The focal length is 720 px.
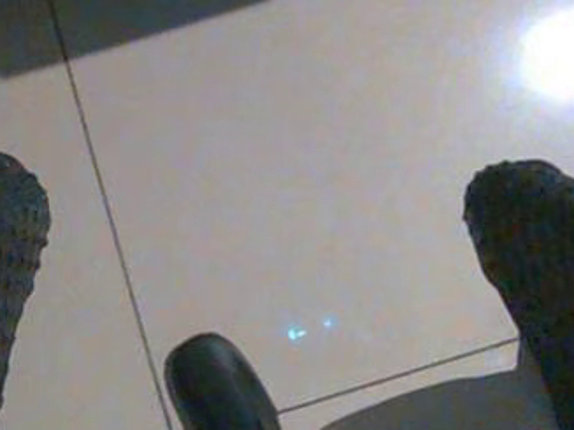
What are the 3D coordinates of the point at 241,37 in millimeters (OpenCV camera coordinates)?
(-43, -172, 679)

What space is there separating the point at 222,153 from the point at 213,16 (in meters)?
0.136

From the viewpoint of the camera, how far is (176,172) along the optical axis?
2.189 ft

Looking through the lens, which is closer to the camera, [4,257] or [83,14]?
[4,257]

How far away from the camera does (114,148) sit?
2.182 feet

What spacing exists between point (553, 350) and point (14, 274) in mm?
66

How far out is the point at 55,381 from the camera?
2.118 ft

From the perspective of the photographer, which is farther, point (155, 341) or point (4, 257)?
point (155, 341)

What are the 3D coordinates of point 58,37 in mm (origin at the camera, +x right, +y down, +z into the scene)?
(-222, -173, 667)

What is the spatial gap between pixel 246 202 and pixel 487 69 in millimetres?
264

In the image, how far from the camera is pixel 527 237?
0.095 metres

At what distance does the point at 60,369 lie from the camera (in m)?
0.647

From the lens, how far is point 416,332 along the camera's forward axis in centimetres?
66.9

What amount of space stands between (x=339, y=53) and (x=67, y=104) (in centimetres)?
26.8

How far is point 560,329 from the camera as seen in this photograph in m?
0.088

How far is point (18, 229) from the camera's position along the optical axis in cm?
8.7

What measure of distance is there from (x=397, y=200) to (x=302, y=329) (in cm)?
14.7

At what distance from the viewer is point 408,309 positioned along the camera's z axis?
67.1 centimetres

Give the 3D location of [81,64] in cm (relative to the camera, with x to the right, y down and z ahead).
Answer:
(-19.9, -14.6, 66.8)

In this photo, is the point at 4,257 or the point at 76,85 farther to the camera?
the point at 76,85

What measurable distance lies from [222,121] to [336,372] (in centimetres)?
25.2
